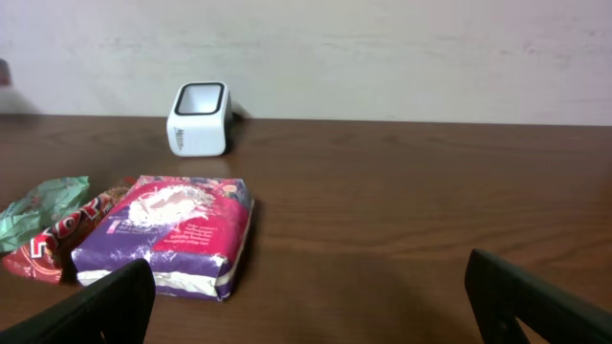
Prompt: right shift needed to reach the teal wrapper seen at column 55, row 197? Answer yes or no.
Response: No

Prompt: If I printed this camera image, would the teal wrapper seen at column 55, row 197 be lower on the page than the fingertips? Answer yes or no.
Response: No

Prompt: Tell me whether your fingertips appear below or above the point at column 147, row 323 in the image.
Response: Above

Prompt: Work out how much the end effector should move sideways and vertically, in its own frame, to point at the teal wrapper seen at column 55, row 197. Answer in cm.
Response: left: 28.4, then down: 10.2

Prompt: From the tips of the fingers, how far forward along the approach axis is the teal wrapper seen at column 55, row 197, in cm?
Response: 23.2

